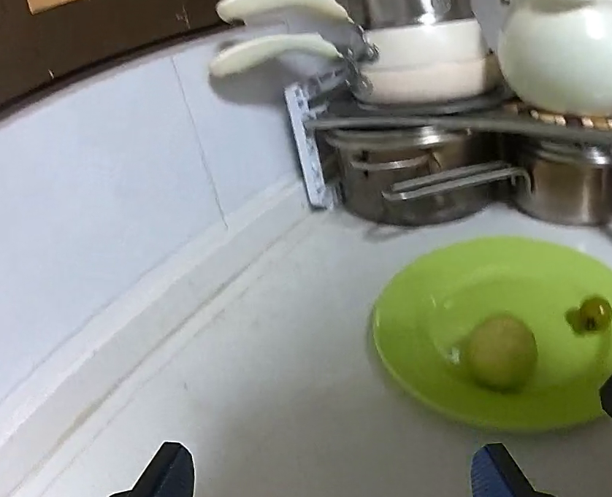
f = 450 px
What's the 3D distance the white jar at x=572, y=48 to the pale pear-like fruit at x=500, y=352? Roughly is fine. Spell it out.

Twenty-seven centimetres

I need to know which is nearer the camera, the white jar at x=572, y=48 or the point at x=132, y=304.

The white jar at x=572, y=48

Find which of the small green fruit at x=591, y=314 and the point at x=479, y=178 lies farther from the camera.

The point at x=479, y=178

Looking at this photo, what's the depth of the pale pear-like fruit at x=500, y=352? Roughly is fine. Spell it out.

Twenty-six centimetres

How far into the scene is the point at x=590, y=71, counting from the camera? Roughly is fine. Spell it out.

Thirty-one centimetres

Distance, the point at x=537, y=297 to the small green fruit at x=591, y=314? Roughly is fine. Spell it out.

Six centimetres

